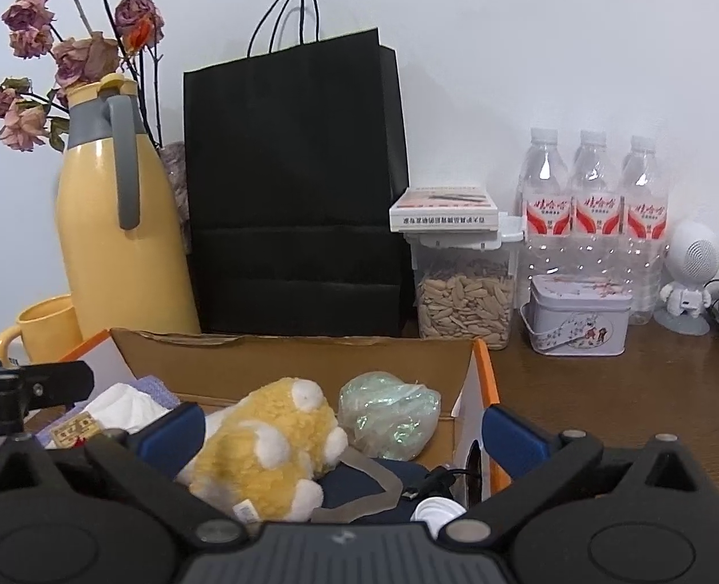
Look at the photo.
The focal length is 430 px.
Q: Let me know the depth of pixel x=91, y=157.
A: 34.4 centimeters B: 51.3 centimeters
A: A
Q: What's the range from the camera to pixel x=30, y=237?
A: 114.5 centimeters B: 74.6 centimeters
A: B
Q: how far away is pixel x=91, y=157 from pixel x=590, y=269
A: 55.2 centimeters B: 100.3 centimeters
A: A
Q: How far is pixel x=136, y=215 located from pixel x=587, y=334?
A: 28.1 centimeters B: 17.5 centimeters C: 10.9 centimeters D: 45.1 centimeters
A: D
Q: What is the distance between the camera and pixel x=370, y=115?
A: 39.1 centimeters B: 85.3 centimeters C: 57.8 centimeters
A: A
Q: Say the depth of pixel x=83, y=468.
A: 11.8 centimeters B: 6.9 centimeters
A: B
